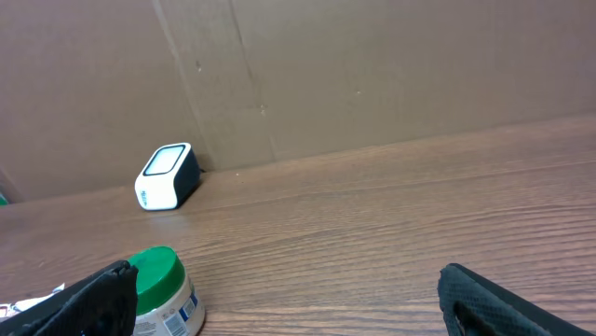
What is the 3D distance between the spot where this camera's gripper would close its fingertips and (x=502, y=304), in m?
0.05

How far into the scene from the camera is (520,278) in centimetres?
28.1

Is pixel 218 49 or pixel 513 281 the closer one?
pixel 513 281

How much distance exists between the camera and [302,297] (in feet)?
1.05

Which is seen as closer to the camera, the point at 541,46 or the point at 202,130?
the point at 541,46

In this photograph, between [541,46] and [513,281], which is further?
[541,46]

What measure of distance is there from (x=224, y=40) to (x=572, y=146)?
0.60 m

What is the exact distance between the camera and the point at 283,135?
2.092ft

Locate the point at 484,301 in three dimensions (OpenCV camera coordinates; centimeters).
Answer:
(4.7, 3.3, 7.4)

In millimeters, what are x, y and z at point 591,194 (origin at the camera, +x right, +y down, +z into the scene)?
(353, 33, 357)

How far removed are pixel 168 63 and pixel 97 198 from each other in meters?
0.37

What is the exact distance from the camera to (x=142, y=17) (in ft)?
1.86

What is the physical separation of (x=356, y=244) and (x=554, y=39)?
0.48 m

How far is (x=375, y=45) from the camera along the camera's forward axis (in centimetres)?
53.6

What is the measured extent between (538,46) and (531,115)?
4.81 inches

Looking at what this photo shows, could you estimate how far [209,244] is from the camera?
445mm

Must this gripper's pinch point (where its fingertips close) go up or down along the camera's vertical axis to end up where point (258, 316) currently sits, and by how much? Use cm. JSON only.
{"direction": "down", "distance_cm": 12.0}

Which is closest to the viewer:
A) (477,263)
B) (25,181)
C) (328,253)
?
(477,263)

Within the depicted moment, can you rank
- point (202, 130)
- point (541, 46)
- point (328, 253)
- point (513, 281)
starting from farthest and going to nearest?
point (202, 130) > point (541, 46) > point (328, 253) > point (513, 281)

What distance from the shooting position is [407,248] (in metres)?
0.35

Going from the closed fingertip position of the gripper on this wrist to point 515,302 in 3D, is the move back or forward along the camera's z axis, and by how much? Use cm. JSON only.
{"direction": "back", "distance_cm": 2.7}

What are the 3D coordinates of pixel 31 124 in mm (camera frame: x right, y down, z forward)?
(-642, -102, 727)

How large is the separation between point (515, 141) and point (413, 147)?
0.16 metres

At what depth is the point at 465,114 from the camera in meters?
0.57

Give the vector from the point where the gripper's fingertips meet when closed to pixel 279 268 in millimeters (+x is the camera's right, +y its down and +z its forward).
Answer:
(-19, 88, 271)

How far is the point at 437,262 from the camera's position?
0.32 metres

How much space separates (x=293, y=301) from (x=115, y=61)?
1.954ft
